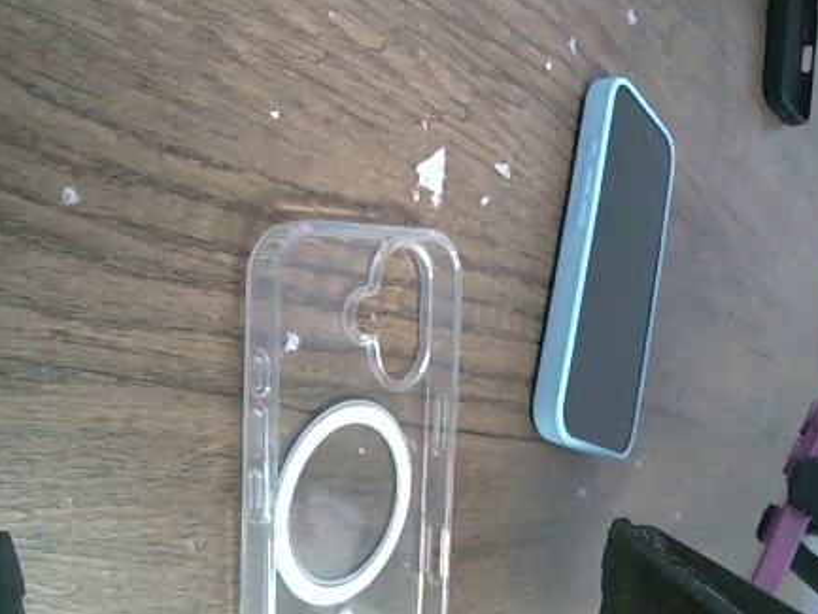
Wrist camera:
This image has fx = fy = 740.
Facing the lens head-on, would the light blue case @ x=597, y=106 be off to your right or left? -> Left.
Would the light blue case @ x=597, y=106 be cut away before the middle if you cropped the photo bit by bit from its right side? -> Yes.
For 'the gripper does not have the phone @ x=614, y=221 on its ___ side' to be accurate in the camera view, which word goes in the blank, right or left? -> Left.
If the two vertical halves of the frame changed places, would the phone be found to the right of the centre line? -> No.
